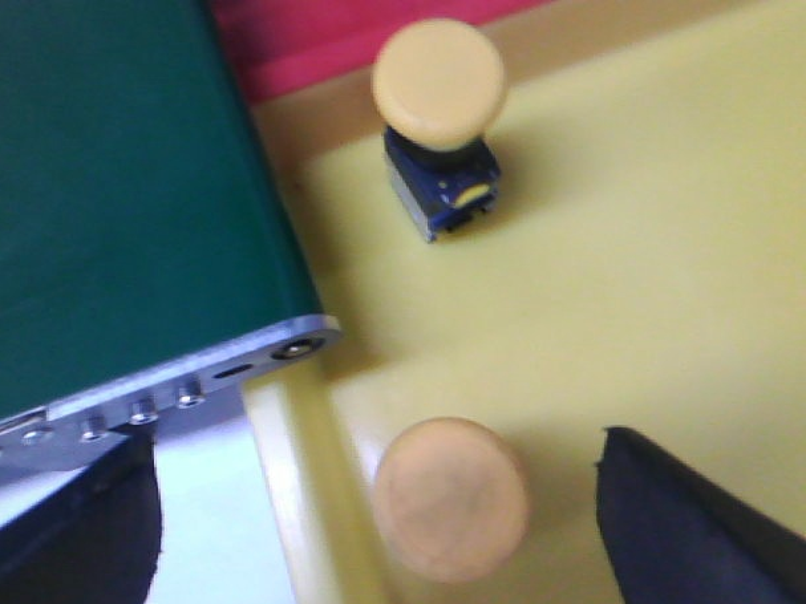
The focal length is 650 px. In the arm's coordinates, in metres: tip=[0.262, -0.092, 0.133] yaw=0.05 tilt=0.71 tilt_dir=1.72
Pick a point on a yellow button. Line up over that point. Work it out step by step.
Yellow button: pixel (438, 73)
Where the gripper would land: (408, 496)
Error right in the picture ≈ 0.013 m
Error up in the picture ≈ 0.115 m
Picture right, in the arm's axes = (cos(yaw), sin(yaw)) = (cos(0.05), sin(0.05)) = (0.999, 0.050)
Picture up, in the arm's axes = (-sin(yaw), cos(yaw)) = (-0.050, 0.999)
Move = error right · picture right + error up · picture up = 0.013 · (0.999, 0.050) + 0.115 · (-0.050, 0.999) = (0.007, 0.116) m
New position = tip + move = (0.262, -0.092) + (0.007, 0.116) = (0.269, 0.024) m
Length of the move = √(0.007² + 0.116²) = 0.116 m
Lined up before the move (within 0.02 m)? 0.116 ≥ 0.02, so no
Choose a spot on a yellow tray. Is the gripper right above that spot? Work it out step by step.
Yellow tray: pixel (627, 291)
Where the gripper would land: (408, 496)
Error right in the picture ≈ 0.079 m
Error up in the picture ≈ 0.075 m
Picture right, in the arm's axes = (cos(yaw), sin(yaw)) = (cos(0.05), sin(0.05)) = (0.999, 0.050)
Picture up, in the arm's axes = (-sin(yaw), cos(yaw)) = (-0.050, 0.999)
Move = error right · picture right + error up · picture up = 0.079 · (0.999, 0.050) + 0.075 · (-0.050, 0.999) = (0.075, 0.079) m
New position = tip + move = (0.262, -0.092) + (0.075, 0.079) = (0.337, -0.013) m
Length of the move = √(0.075² + 0.079²) = 0.109 m
Lined up (within 0.02 m)? 0.109 ≥ 0.02, so no
